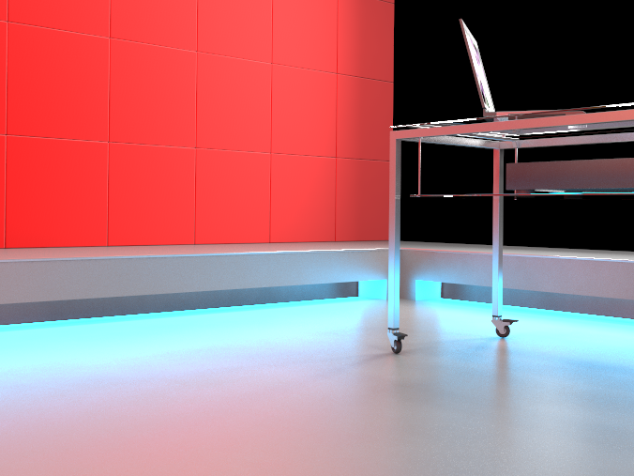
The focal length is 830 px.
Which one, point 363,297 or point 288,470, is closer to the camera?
point 288,470

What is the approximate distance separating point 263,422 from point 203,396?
0.27m

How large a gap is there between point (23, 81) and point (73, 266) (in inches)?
44.2

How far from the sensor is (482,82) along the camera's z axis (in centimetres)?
250

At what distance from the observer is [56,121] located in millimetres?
3756

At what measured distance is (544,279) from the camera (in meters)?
3.56

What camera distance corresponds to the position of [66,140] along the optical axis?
379 centimetres

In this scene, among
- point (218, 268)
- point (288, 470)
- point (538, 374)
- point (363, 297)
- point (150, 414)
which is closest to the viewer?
point (288, 470)

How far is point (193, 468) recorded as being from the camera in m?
1.38

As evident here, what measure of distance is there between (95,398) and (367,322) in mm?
1544

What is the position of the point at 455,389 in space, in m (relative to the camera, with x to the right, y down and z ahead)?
(0.33, 0.37, 2.05)

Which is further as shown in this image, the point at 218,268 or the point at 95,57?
the point at 95,57

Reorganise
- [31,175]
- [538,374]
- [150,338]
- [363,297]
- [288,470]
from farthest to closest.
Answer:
[363,297]
[31,175]
[150,338]
[538,374]
[288,470]

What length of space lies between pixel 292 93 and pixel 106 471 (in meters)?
3.56

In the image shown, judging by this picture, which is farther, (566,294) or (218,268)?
(566,294)

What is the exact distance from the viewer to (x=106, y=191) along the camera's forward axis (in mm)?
3937

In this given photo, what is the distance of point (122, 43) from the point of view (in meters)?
3.97

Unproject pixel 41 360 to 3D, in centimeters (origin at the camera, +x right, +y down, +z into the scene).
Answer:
(-78, 34, 233)

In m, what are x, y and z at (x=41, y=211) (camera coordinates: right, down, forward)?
(-1.25, -0.12, 3.72)

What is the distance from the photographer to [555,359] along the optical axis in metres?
2.50

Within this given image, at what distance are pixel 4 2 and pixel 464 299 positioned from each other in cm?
255

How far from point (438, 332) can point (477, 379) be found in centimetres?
83

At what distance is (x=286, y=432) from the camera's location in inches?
63.8
